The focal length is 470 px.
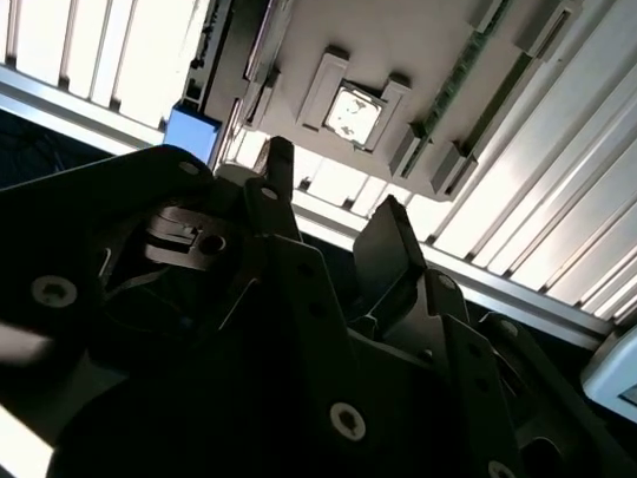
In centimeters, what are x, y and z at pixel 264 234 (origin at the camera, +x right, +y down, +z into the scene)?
(-1.1, -0.1, 9.9)

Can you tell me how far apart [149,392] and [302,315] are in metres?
0.027

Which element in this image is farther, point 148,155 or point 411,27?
point 411,27

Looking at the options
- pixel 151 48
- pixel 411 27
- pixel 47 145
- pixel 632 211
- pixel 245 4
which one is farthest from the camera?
pixel 47 145

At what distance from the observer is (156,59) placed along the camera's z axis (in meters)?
0.327

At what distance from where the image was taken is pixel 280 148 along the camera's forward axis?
0.144 meters

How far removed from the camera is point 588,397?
476mm

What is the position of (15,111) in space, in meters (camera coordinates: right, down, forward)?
(-0.237, -0.100, 0.349)

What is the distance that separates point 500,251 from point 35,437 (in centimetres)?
40.2

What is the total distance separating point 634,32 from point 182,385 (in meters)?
0.367

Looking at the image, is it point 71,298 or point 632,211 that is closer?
point 71,298

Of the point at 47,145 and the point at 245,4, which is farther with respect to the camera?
the point at 47,145

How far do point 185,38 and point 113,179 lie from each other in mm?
265

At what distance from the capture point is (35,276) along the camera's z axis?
66mm

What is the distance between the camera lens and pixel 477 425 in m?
0.077

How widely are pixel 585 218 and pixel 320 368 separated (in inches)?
15.28

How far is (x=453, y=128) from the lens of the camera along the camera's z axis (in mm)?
340

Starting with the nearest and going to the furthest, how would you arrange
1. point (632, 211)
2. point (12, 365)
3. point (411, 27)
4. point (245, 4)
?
1. point (12, 365)
2. point (245, 4)
3. point (411, 27)
4. point (632, 211)

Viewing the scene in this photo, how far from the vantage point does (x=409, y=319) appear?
113 mm

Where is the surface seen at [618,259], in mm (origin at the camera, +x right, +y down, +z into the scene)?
(257, 17, 409)

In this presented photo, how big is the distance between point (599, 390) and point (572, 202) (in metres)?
0.195

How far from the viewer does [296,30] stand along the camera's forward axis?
0.304m

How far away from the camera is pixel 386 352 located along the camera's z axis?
0.299ft
